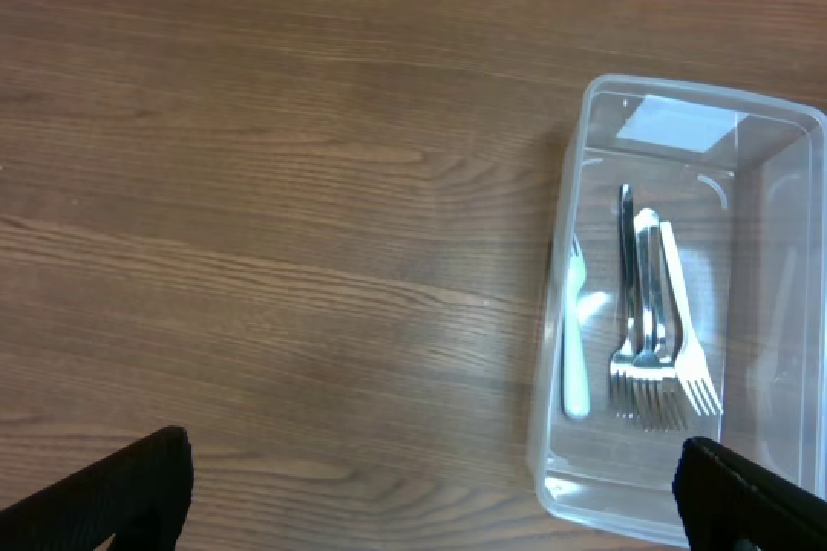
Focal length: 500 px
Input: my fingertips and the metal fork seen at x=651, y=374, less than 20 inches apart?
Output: yes
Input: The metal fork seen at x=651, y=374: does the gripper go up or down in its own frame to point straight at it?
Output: down
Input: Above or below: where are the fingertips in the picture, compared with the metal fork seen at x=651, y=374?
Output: below
